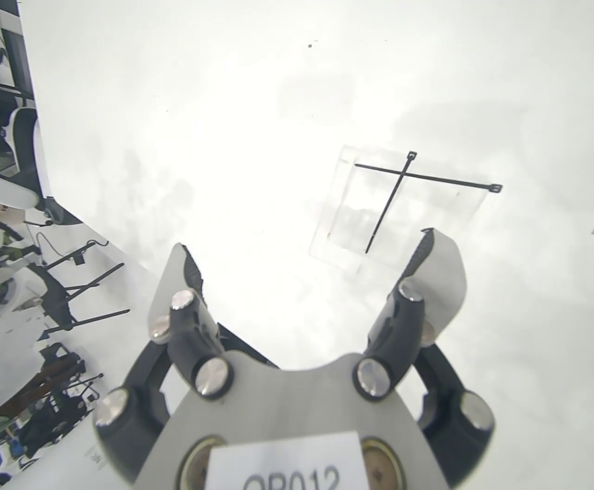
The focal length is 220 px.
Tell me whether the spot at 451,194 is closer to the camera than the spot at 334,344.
Yes.

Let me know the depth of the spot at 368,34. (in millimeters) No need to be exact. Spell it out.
One hundred fifty-seven millimetres.

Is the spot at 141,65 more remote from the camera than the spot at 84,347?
No.

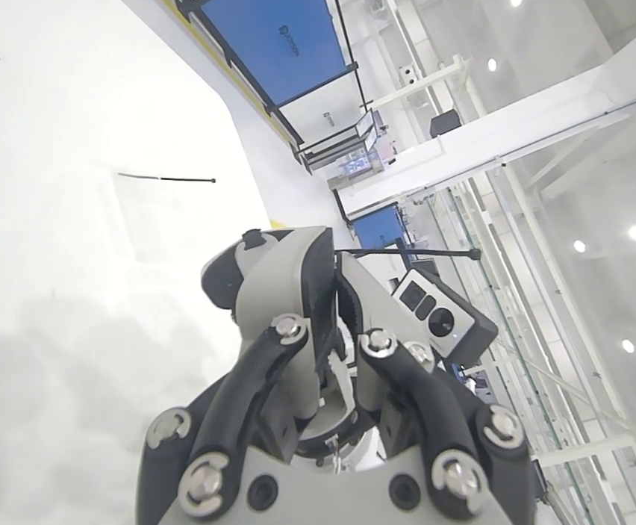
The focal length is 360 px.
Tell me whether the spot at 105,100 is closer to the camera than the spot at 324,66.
Yes.

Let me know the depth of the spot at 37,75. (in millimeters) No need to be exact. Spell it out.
Two hundred seventy-one millimetres.

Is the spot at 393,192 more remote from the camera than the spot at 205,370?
Yes.

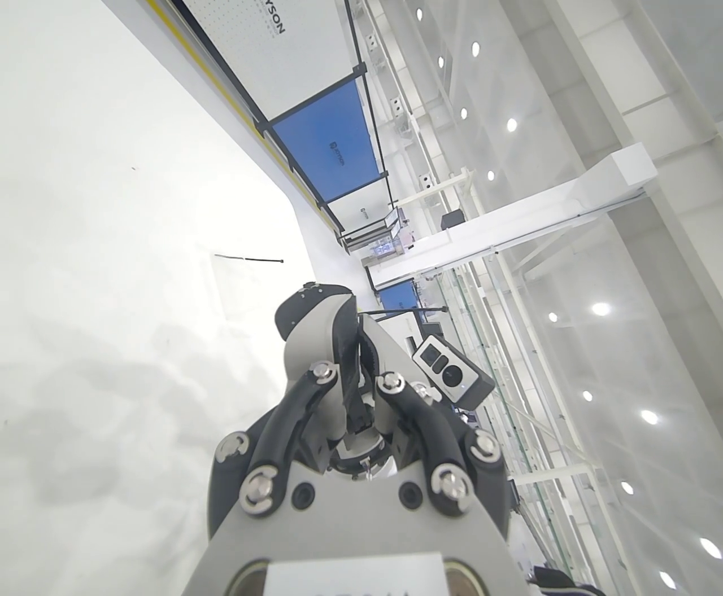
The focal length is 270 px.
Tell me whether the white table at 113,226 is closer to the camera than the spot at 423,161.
Yes.

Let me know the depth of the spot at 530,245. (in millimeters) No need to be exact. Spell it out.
Four thousand sixty-four millimetres.

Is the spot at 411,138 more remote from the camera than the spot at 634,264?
Yes.

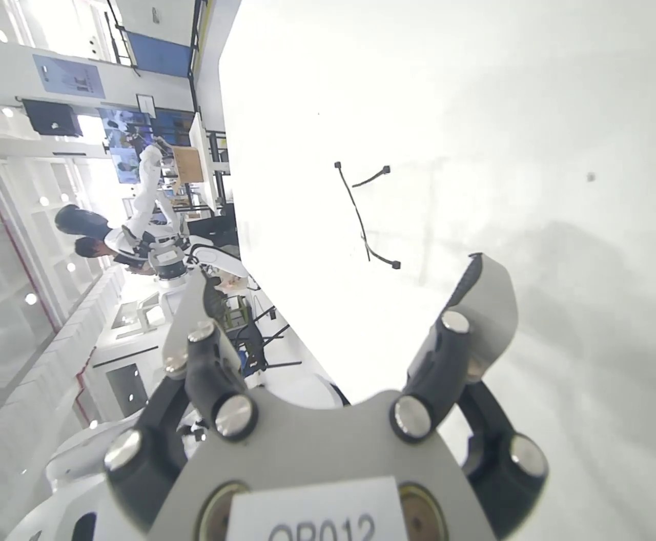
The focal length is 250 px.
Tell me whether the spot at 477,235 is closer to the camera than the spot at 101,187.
Yes.

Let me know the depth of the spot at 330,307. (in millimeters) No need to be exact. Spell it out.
Three hundred seventeen millimetres.

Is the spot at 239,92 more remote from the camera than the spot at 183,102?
No.

